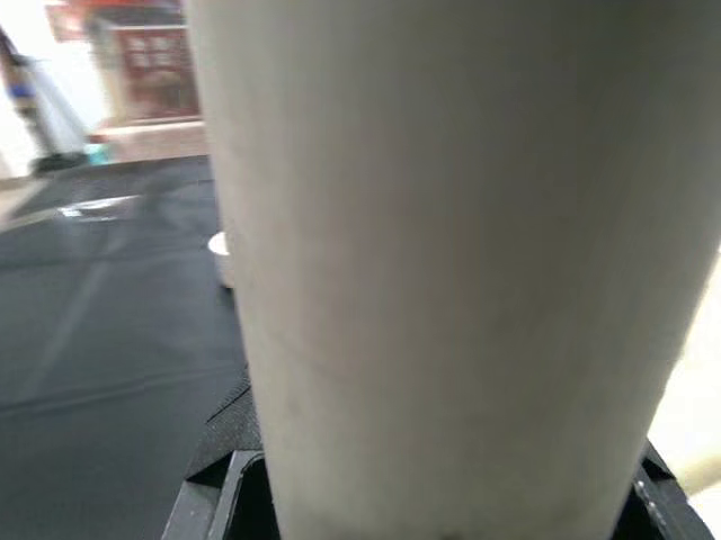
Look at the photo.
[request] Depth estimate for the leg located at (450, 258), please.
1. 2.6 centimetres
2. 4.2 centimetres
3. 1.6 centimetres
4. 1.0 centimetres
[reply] 2.
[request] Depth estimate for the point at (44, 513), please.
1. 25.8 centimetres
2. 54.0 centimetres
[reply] 1.
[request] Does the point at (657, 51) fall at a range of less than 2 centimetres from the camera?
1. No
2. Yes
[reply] 1.
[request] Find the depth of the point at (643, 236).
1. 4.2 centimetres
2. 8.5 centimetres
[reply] 1.
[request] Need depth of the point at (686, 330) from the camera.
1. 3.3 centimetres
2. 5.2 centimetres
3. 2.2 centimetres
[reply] 2.
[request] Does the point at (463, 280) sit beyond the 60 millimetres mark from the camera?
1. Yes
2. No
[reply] 2.
